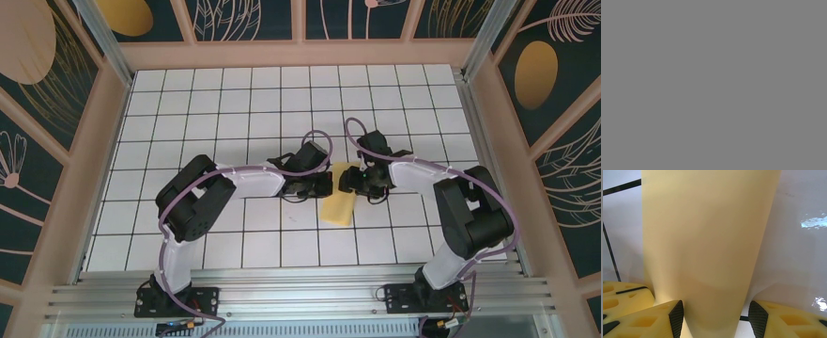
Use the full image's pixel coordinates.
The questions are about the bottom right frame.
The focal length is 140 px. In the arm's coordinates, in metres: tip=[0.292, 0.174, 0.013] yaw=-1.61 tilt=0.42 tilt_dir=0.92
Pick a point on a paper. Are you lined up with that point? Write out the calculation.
Paper: at (705, 240)
Going straight down, the gripper lands at: (720, 303)
Error right in the image ~ -0.009 m
Error up in the image ~ 0.045 m
Image right, in the arm's axes = (cos(yaw), sin(yaw)) = (cos(-1.61), sin(-1.61)) = (-0.039, -0.999)
Image up, in the arm's axes = (-sin(yaw), cos(yaw)) = (0.999, -0.039)
Move = error right * image right + error up * image up = -0.009 * (-0.039, -0.999) + 0.045 * (0.999, -0.039) = (0.045, 0.007) m
Target = tip + move = (0.292, 0.174) + (0.045, 0.007) = (0.337, 0.181) m
Length of the move = sqrt(0.045**2 + 0.007**2) = 0.046 m
Lined up (within 0.02 m)? 0.046 >= 0.02, so no
